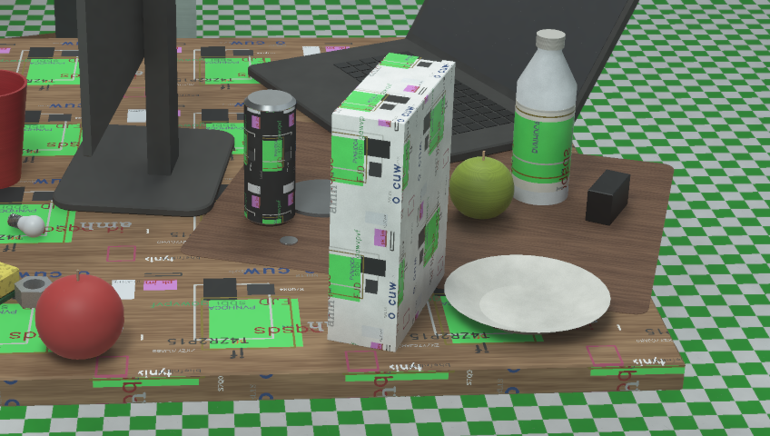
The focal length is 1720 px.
estimated 3D distance, the plate at 527,293 to the nut at 30,290 = 0.5 meters
measured depth of the nut at 30,290 = 1.6 meters
the box at 389,200 z distance from camera = 1.5 meters
